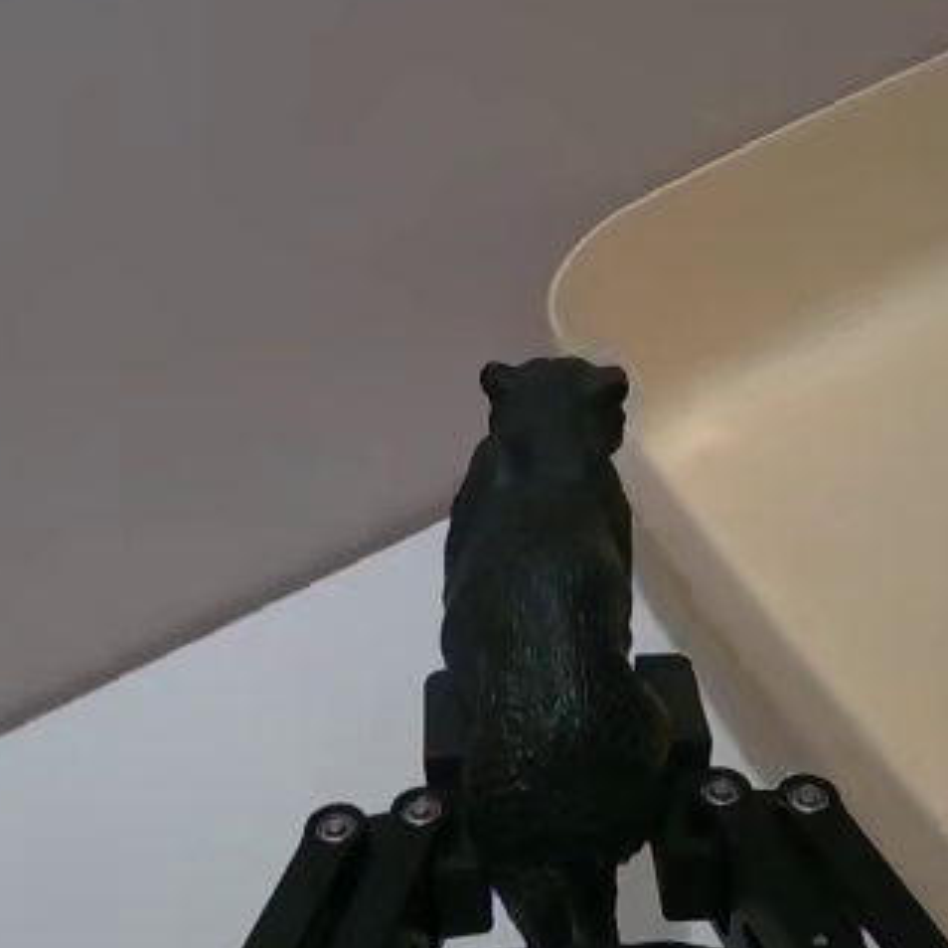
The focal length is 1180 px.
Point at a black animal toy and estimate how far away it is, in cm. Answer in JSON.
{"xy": [547, 630], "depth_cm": 15.1}
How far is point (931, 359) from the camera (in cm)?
38.7
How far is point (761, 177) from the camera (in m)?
0.367
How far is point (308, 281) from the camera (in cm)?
33.5
